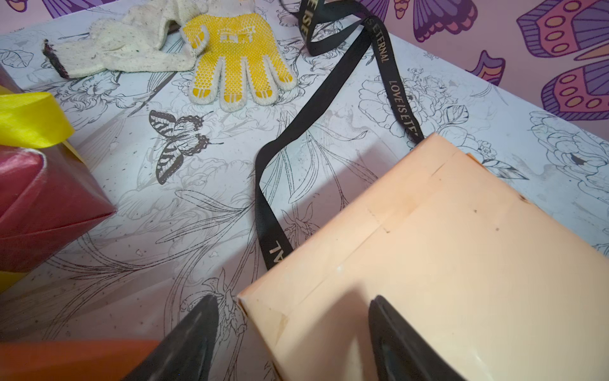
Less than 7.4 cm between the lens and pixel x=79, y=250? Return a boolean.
false
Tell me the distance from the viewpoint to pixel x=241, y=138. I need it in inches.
8.6 in
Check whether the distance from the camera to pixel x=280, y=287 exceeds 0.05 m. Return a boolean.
true
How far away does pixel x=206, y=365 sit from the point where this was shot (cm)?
8.4 cm
